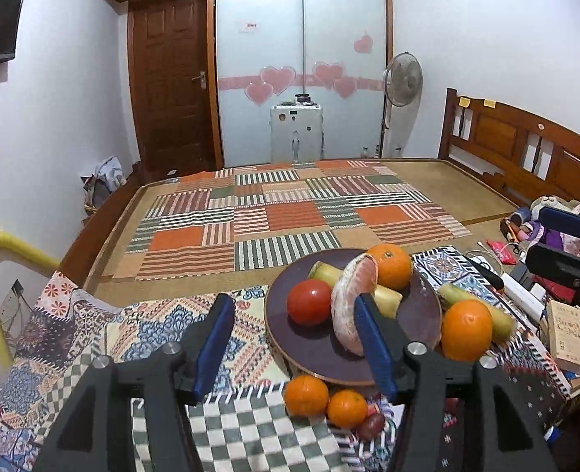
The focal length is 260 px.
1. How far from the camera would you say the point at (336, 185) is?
Approx. 1.055 metres
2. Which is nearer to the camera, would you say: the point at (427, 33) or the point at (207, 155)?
The point at (427, 33)
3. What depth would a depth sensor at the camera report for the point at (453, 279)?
Approx. 0.308 metres
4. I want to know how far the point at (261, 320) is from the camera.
Approx. 0.276 metres
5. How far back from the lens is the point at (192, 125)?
Approx. 2.276 metres
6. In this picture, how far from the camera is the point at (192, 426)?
Approx. 0.166 metres
